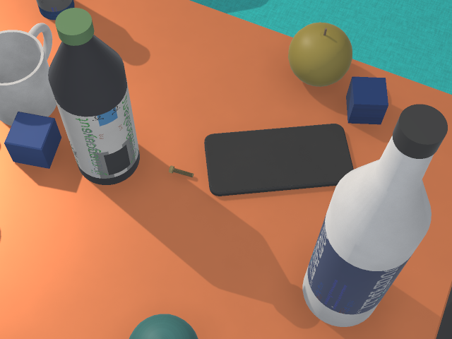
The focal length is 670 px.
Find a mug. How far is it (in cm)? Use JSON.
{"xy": [20, 64], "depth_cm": 77.7}
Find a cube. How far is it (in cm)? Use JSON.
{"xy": [366, 100], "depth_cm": 74.2}
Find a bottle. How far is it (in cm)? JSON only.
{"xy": [93, 101], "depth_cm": 59.3}
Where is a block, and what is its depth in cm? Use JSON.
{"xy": [33, 140], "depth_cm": 70.3}
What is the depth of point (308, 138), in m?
0.752
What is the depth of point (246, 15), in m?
1.749
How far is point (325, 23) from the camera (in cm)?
76.5
